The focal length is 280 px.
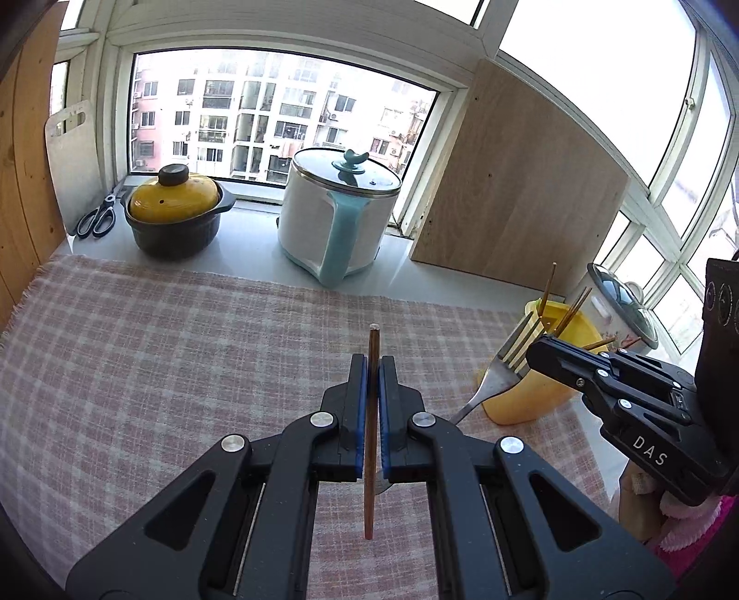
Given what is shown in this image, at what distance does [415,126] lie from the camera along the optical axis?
0.497m

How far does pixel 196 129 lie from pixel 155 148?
0.112 m

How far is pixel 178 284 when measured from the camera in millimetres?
320

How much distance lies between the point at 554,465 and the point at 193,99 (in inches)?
34.18

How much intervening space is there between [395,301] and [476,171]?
274 mm

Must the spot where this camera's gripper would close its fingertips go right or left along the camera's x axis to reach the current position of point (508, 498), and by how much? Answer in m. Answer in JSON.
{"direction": "right", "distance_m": 0.034}

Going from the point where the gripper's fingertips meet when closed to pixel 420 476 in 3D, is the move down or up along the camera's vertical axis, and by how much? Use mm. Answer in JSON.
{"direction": "down", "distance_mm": 17}

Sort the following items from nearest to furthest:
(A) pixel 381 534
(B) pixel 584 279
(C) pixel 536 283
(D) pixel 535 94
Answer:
(A) pixel 381 534 → (D) pixel 535 94 → (B) pixel 584 279 → (C) pixel 536 283

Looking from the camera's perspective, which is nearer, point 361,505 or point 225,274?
point 361,505

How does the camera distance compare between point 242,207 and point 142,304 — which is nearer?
point 142,304

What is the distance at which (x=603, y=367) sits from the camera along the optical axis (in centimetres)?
11.0

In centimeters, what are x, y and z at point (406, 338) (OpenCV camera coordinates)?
(5.0, 6.4, 38.4)

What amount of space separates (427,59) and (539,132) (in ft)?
0.819

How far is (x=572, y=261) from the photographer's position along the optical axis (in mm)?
609

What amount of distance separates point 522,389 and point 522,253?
15.38 inches

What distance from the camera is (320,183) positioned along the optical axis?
33.0cm

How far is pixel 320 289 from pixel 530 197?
44.7 cm

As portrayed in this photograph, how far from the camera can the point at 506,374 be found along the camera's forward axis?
156mm

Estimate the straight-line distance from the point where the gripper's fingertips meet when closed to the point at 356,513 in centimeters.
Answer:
18.4

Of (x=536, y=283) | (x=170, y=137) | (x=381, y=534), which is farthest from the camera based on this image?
(x=536, y=283)

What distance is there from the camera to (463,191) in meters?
0.470

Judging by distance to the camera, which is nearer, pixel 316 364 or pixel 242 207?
pixel 316 364

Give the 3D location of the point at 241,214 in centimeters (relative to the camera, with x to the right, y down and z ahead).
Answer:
(-24.2, -14.4, 48.2)

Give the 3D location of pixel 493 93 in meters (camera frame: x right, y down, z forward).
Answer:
(0.209, -0.338, 0.365)

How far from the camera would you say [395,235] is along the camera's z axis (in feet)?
1.945

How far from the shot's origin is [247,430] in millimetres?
230

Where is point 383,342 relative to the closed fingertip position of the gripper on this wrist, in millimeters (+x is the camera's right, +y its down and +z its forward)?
(17, 32, 235)
